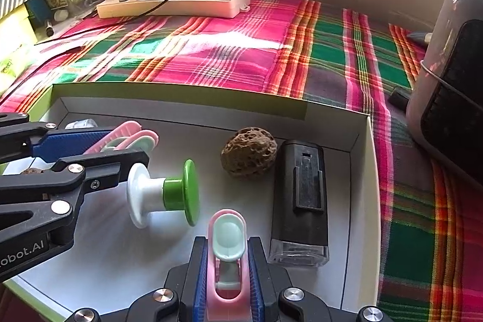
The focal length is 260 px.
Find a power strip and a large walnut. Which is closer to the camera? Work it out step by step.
Power strip: at (222, 1), depth: about 27.0 cm
Large walnut: at (248, 154), depth: about 13.0 cm
Depths: 13.0 < 27.0
Answer: large walnut
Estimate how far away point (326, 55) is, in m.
0.23
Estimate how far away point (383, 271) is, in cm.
11.5
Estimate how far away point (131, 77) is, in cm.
22.1
